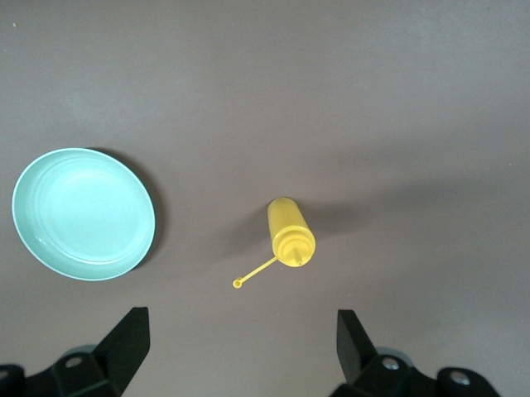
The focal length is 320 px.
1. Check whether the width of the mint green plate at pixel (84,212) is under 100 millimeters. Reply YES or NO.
NO
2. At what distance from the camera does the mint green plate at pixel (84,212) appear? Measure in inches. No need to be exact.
19 inches
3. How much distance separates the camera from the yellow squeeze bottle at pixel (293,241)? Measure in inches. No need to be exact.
13 inches
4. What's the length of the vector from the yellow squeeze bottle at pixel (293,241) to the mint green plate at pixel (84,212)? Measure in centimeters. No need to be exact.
33 centimeters
